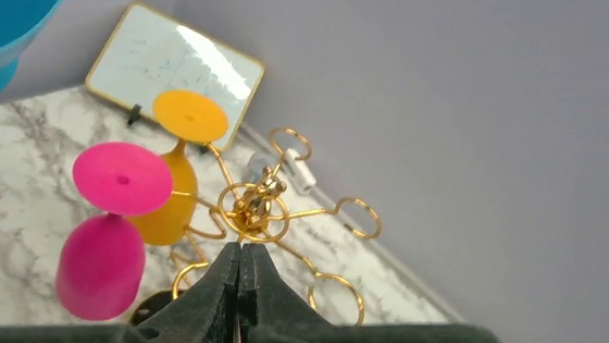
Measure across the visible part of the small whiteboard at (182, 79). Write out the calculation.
Physical size ~ 30.2 cm
Opposite edges: (106, 42), (245, 111)
Size in the image = sqrt((245 - 106)**2 + (111 - 42)**2) = 155 px
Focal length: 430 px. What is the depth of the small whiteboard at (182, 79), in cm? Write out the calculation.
Distance = focal length * physical size / size in the image = 430 * 30.2 / 155 = 83.8 cm
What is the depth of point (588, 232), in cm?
64.6
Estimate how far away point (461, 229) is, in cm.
76.9
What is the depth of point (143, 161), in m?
0.353
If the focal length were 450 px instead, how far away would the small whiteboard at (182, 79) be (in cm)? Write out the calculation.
Distance = focal length * physical size / size in the image = 450 * 30.2 / 155 = 87.7 cm
